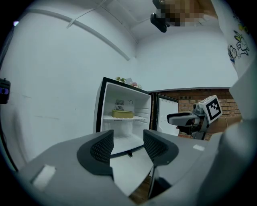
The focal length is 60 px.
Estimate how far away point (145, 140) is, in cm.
8.4
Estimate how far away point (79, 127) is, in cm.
52.5
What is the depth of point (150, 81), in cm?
101.3
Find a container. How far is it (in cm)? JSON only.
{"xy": [123, 115], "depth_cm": 40.6}
